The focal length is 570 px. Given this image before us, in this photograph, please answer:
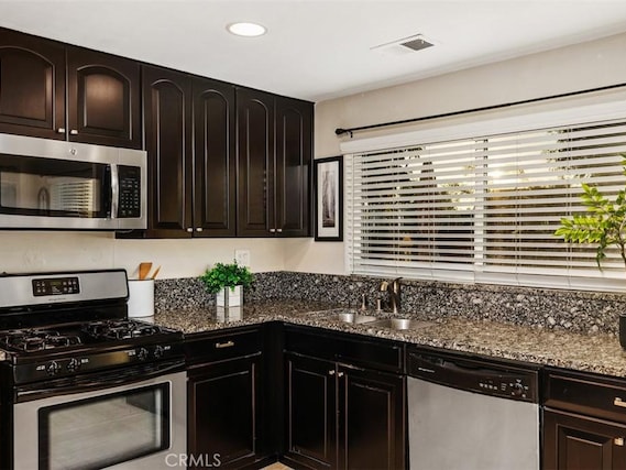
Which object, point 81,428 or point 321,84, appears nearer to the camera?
point 81,428

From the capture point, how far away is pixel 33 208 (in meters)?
2.58

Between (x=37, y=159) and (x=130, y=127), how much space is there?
21.0 inches

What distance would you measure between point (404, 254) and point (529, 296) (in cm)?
85

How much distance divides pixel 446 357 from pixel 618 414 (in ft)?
2.36

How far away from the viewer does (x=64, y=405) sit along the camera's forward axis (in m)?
2.38

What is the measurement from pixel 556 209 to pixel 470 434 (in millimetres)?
1196

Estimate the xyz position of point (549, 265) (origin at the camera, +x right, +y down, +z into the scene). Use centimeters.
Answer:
(120, 16, 287)

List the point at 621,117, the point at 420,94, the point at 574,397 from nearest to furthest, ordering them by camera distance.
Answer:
the point at 574,397, the point at 621,117, the point at 420,94

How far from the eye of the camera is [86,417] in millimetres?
2462

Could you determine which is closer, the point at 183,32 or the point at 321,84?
the point at 183,32

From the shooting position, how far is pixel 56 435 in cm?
237

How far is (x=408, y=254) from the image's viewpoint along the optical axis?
3.50 meters

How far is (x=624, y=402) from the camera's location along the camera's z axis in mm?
2022

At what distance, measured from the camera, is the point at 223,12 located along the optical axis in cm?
237

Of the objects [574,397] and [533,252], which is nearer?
[574,397]

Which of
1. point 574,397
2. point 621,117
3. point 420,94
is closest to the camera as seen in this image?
point 574,397

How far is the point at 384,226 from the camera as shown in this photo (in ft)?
11.9

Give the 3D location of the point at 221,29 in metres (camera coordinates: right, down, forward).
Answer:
(-0.41, -0.93, 2.56)

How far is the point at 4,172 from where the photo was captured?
2.51 metres

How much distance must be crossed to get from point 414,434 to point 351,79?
2020mm

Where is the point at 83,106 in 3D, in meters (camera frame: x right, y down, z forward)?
(-1.13, -0.64, 2.80)

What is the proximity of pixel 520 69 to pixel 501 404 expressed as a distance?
1.71 metres
